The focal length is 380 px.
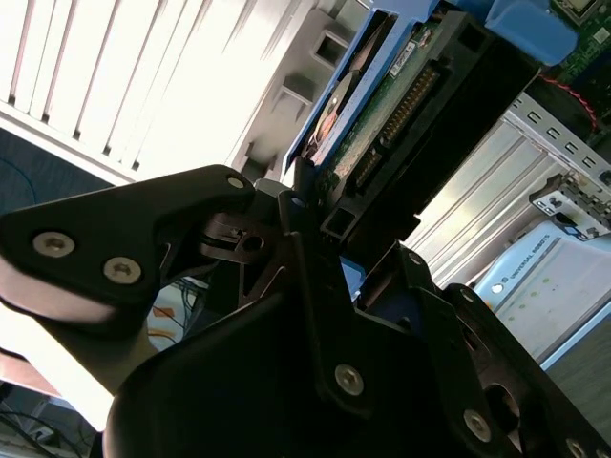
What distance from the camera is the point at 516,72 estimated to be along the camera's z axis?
0.096 meters

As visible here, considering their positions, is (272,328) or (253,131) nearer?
(272,328)

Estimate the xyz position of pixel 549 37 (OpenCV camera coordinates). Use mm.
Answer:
(57, -44, 87)

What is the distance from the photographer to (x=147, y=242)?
7.8cm

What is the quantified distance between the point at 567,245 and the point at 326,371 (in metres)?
0.573

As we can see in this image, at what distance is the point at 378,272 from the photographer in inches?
5.04

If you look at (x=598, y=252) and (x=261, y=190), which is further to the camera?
(x=598, y=252)

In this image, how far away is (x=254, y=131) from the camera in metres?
0.466

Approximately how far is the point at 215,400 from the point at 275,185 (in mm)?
82

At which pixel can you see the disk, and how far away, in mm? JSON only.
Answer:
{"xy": [391, 91], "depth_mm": 114}

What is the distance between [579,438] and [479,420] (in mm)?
31

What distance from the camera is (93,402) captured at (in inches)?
2.58

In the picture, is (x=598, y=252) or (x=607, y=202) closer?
(x=607, y=202)

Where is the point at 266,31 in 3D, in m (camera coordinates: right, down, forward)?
(-0.042, -0.215, 0.412)

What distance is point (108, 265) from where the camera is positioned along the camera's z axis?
0.070 m

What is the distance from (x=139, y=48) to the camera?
1.395 ft

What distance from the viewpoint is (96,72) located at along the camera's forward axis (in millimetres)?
441

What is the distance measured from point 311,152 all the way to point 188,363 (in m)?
0.126
